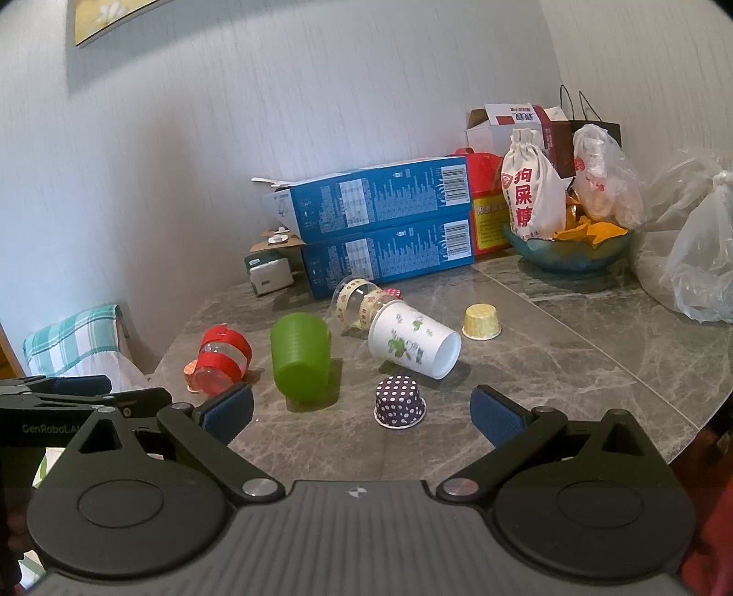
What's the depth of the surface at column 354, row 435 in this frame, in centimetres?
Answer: Maybe 29.2 cm.
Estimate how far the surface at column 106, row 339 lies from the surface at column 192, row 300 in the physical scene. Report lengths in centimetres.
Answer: Around 26.2 cm.
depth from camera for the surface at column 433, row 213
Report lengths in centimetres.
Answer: 56.8 cm.
